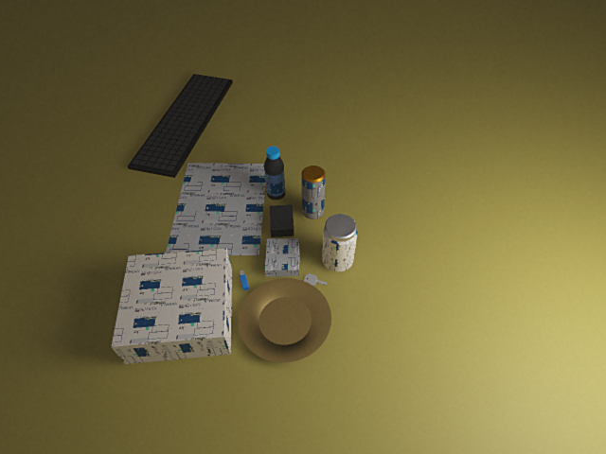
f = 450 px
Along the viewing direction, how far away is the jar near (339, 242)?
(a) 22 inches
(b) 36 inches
b
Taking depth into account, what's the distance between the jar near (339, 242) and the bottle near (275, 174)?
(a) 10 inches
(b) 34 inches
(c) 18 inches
a
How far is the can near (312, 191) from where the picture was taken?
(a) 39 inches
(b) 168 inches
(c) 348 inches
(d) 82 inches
a
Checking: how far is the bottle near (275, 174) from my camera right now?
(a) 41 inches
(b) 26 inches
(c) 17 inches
a
